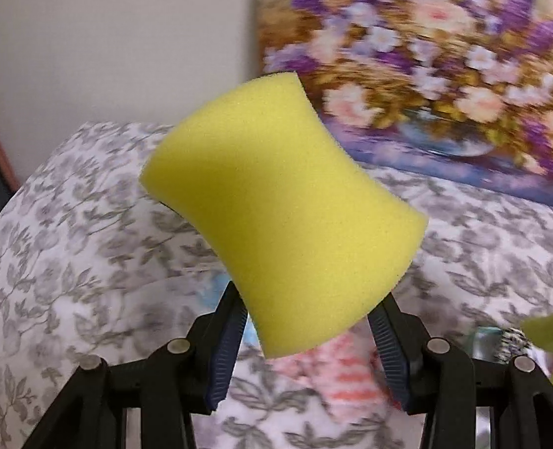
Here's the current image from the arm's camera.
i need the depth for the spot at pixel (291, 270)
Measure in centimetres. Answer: The estimated depth of the spot at pixel (291, 270) from the camera is 9.1 centimetres.
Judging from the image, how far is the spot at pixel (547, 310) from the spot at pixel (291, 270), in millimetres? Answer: The straight-line distance between the spot at pixel (547, 310) and the spot at pixel (291, 270) is 430 millimetres.
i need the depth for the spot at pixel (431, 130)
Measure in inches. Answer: The spot at pixel (431, 130) has a depth from the camera of 16.2 inches.
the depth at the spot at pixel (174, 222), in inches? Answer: The camera sees the spot at pixel (174, 222) at a depth of 16.6 inches.
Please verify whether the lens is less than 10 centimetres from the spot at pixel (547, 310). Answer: no
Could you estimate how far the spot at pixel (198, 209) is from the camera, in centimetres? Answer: The distance between the lens and the spot at pixel (198, 209) is 10.1 centimetres.
